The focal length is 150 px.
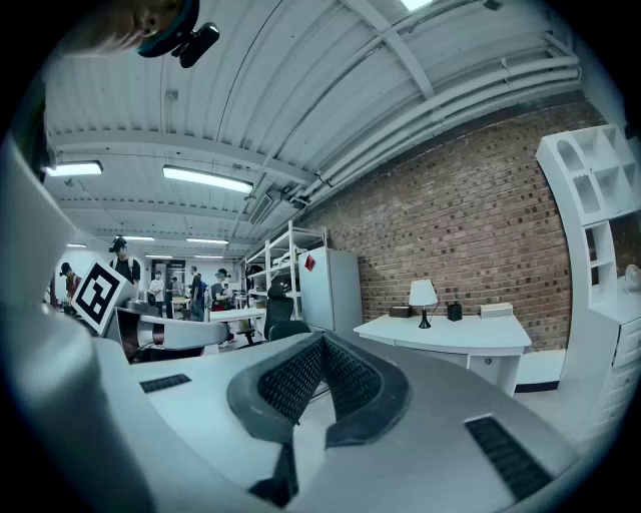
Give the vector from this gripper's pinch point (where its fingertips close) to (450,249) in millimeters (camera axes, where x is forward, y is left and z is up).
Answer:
(1029, -1162, 113)

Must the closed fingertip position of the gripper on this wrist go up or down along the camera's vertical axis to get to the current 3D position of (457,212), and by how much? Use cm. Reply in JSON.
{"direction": "up", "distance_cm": 45.2}

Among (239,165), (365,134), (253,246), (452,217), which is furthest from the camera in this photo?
(253,246)

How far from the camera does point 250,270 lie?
3.585 metres

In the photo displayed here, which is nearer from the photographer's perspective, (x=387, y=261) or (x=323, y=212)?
(x=387, y=261)

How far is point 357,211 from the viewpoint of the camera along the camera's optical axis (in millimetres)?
1991

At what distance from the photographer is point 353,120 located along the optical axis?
4.668 ft

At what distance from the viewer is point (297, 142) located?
1.701m

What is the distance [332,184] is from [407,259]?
4.632 feet

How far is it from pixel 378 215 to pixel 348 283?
2.903 ft

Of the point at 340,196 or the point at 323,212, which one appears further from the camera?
the point at 323,212

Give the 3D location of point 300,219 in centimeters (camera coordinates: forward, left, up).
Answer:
(308.5, 45.3, 76.5)

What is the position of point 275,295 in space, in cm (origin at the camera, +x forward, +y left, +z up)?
(180.6, 58.2, -47.9)

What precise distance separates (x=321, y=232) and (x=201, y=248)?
3.867m

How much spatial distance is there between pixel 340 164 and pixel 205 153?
5.379ft

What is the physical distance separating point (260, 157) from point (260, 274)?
205.0 centimetres

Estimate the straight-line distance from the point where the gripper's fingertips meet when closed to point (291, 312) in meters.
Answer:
1.687

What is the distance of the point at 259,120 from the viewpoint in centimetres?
128.7

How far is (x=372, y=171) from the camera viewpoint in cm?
181.8

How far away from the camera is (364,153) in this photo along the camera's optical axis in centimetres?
156.6

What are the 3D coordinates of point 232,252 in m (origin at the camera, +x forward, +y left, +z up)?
(4.339, 2.815, 0.113)

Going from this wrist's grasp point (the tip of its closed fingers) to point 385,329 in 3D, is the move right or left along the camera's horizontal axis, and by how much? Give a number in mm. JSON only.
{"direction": "right", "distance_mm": 519}

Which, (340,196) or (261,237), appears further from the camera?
(261,237)

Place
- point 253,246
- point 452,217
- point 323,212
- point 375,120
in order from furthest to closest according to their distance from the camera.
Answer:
1. point 253,246
2. point 323,212
3. point 375,120
4. point 452,217

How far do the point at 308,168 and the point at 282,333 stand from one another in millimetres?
2328

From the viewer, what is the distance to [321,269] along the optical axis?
5.078ft

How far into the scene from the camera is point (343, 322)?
59.39 inches
